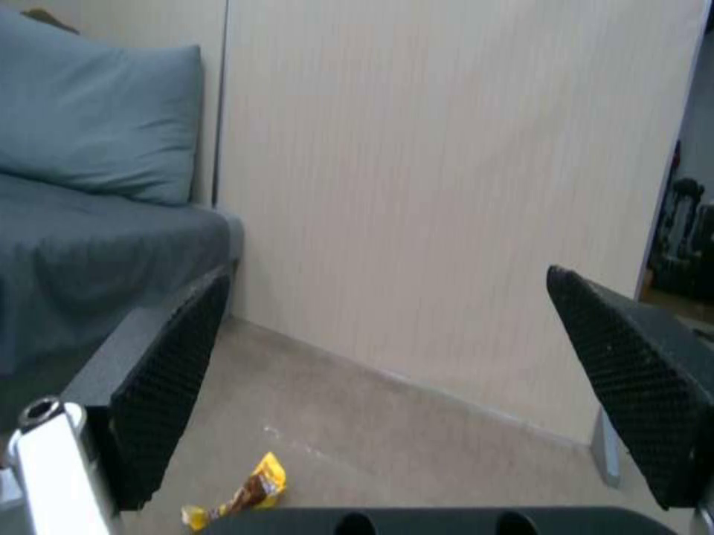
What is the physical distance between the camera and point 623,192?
3.018 feet

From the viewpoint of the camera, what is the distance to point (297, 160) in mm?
1174

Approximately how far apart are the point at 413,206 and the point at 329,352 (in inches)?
18.10

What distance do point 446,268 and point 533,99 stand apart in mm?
410

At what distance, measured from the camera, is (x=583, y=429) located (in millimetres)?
1038

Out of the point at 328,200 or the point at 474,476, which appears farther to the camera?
the point at 328,200

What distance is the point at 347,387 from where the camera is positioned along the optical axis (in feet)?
3.500

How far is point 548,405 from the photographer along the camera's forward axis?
3.466ft

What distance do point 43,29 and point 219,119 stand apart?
53.9cm

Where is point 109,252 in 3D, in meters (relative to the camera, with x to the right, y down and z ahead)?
(-0.533, -0.027, 0.773)

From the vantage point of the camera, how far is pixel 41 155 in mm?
1041

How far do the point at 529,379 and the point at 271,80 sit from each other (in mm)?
1049

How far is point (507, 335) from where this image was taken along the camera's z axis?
3.482ft

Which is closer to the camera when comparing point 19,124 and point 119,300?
point 119,300

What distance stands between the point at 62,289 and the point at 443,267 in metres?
0.909

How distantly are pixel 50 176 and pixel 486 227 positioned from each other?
4.124ft

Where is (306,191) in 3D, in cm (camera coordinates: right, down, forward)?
(-17.0, -18.9, 118.0)

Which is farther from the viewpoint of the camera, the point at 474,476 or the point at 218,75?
the point at 218,75

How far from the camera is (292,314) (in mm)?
1255

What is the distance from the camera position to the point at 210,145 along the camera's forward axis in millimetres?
1259

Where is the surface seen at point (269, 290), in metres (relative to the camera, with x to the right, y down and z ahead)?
(-0.312, 0.057, 1.266)
